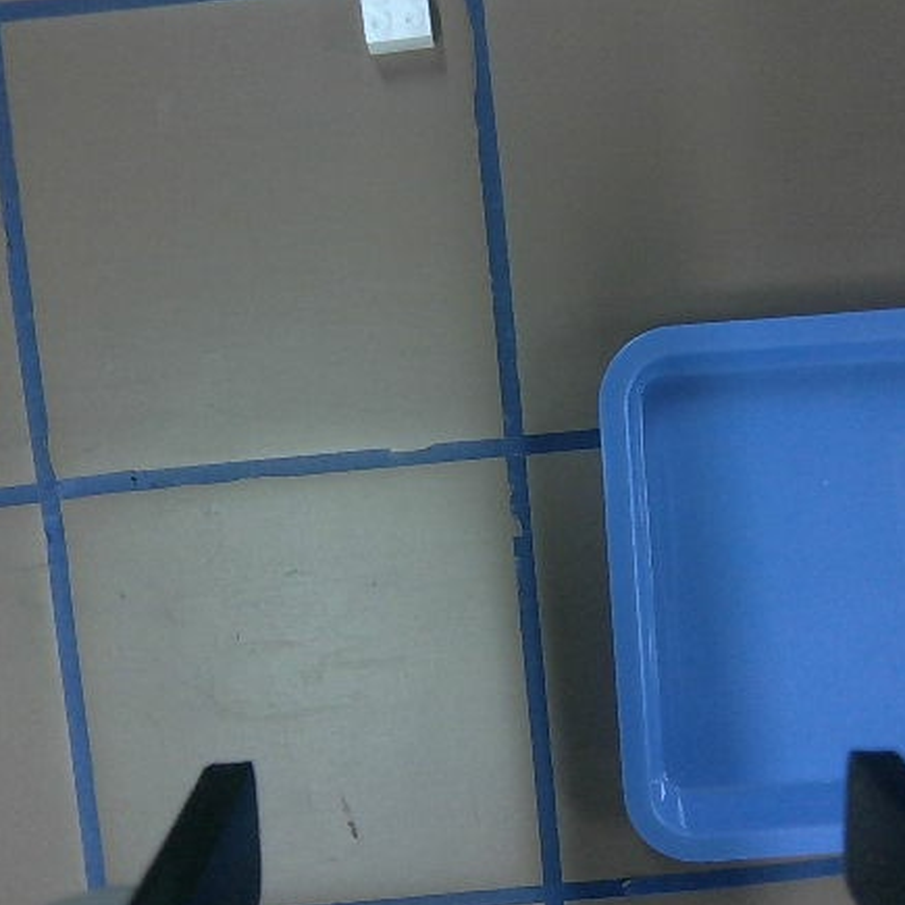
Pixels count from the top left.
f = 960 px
In the direction the gripper is pointing, how far off is the white block?
A) 0.585m
B) 0.323m

B

Give the horizontal offset in the image from the fingertips to the white block.
A) 0.050m left
B) 0.050m right

A

